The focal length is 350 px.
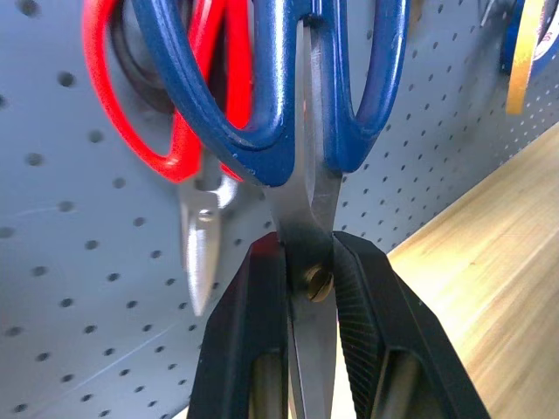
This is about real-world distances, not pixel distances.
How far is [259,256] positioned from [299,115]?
0.114 feet

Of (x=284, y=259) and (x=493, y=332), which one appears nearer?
(x=284, y=259)

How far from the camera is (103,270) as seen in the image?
0.179m

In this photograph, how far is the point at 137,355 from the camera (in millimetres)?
225

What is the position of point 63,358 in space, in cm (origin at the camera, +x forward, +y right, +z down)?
(19.3, -12.3, 8.4)

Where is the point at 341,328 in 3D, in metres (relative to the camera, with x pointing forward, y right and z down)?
(0.084, 0.015, 0.029)

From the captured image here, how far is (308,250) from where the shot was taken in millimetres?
93

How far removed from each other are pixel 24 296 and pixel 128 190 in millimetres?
71

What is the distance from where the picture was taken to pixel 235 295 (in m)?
0.072

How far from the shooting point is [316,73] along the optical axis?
83 millimetres

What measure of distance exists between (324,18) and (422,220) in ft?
1.075

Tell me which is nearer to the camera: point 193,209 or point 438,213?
point 193,209

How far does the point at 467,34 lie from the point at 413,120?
0.258 ft

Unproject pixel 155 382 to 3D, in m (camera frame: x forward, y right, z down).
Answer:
(0.247, -0.090, 0.125)

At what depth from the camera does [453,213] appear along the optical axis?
387mm

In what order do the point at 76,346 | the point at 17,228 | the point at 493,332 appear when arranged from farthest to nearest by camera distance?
the point at 493,332 > the point at 76,346 > the point at 17,228

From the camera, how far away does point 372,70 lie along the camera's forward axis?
0.315ft

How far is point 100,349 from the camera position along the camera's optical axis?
205 millimetres

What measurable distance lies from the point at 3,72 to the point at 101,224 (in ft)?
0.240

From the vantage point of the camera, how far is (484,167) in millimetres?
410

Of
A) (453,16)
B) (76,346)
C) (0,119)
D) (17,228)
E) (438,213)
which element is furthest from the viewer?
(438,213)

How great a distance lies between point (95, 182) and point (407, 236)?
0.993 ft
